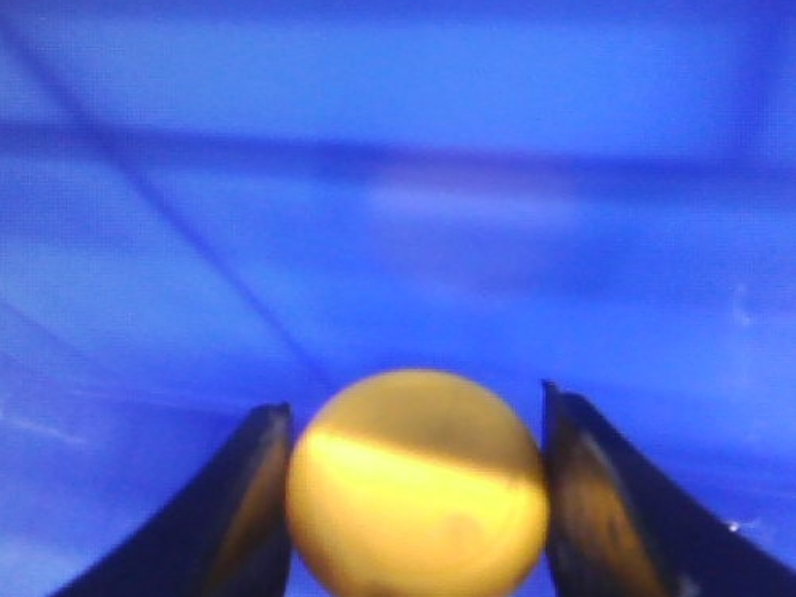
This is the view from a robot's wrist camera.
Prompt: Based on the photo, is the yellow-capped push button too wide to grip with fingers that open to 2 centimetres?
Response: Yes.

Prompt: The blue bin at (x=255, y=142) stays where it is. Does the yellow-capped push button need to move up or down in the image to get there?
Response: Up.

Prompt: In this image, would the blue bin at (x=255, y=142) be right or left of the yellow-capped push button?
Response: Left.

